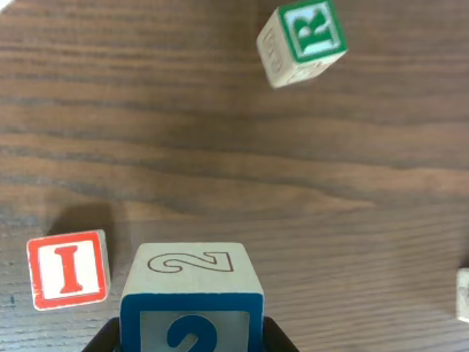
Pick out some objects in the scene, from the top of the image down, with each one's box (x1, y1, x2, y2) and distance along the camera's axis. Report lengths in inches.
- white block: [257, 0, 347, 88]; 6.9 in
- red letter block: [28, 230, 110, 311]; 6.1 in

